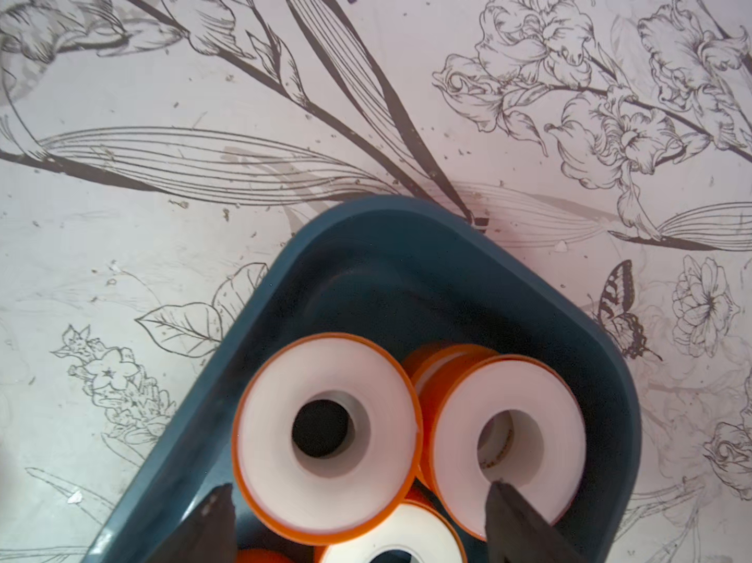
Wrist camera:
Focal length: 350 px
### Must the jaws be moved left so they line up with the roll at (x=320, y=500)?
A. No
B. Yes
B

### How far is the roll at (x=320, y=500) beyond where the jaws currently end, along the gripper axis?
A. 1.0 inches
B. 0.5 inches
A

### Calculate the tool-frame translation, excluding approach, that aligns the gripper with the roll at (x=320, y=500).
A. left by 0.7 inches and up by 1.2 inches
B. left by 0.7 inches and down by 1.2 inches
B

